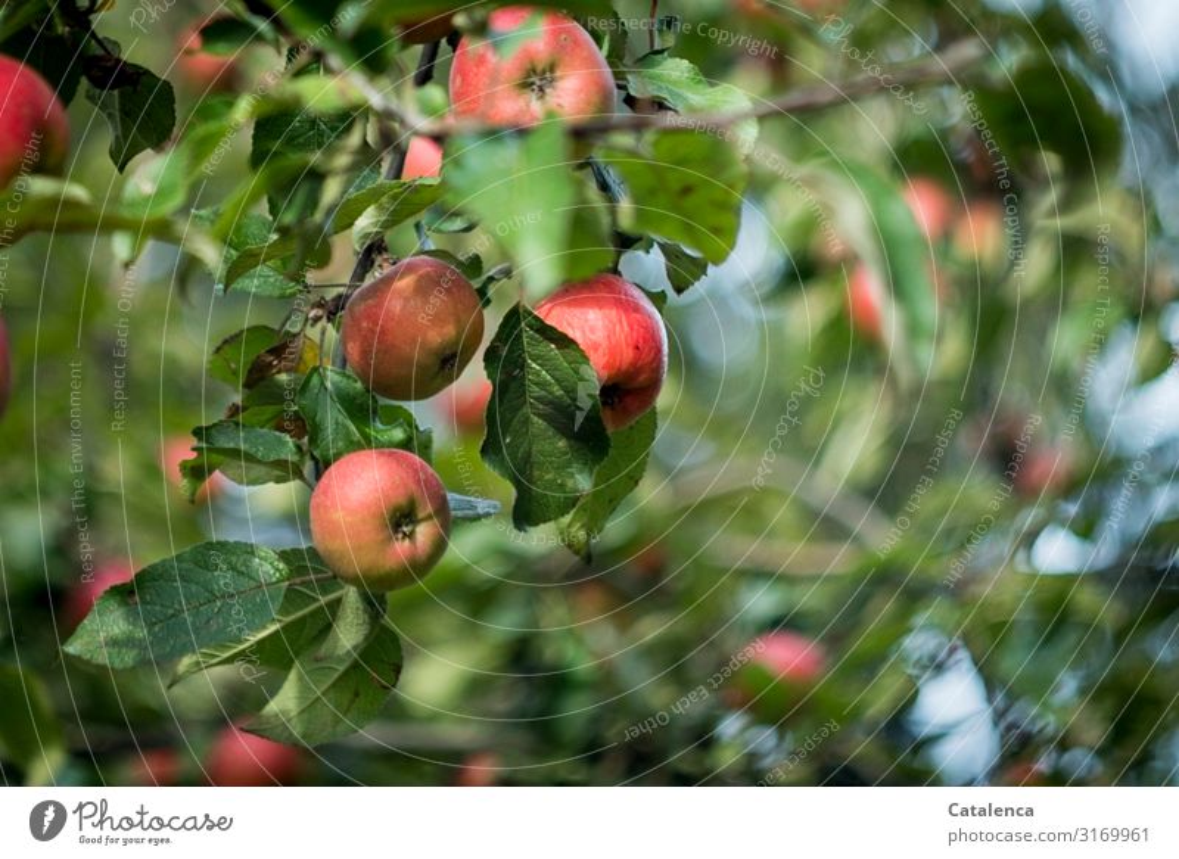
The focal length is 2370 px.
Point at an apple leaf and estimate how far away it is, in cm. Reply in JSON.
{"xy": [184, 604], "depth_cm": 103.5}
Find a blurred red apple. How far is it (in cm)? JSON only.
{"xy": [251, 761], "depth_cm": 160.9}
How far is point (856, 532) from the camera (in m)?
1.711
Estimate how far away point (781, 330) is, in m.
1.605
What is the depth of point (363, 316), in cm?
99.4
